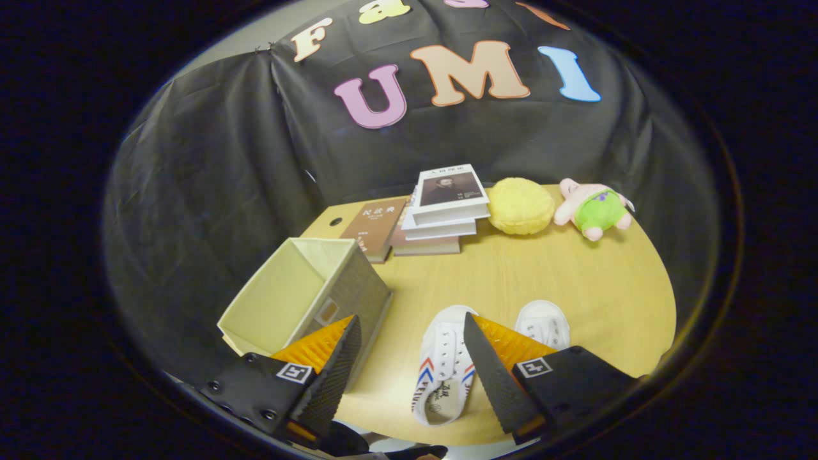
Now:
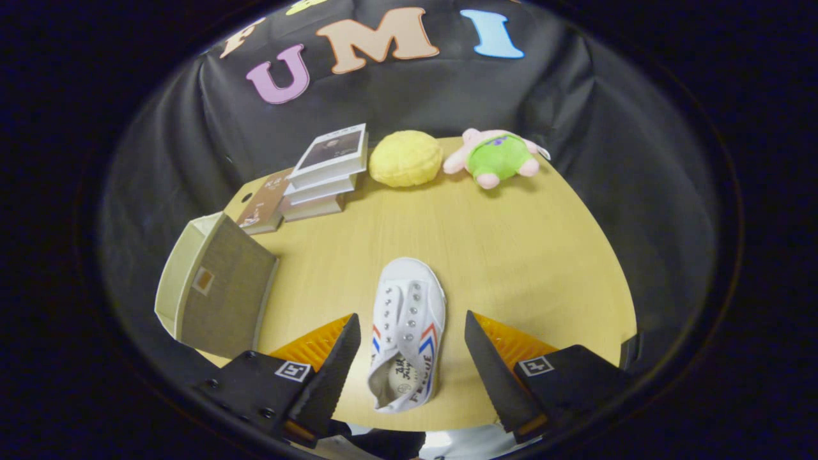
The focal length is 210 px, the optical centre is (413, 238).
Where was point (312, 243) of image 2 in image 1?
[431, 282]
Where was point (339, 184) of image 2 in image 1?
[462, 227]
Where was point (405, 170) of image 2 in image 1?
[527, 220]
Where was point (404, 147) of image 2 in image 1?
[526, 198]
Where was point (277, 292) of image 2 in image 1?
[389, 327]
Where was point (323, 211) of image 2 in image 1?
[441, 250]
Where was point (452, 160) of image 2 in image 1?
[562, 212]
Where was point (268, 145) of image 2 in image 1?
[359, 170]
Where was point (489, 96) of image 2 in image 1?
[576, 142]
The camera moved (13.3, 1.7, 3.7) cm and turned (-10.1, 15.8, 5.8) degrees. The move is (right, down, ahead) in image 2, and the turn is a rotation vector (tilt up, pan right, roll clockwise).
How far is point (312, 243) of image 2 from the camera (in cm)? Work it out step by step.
Same point in image 1: (431, 282)
Lens distortion: too large to triangulate
Depth: about 39.8 cm
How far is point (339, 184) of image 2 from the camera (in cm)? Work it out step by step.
Same point in image 1: (462, 227)
Lens distortion: too large to triangulate
Depth: about 41.2 cm
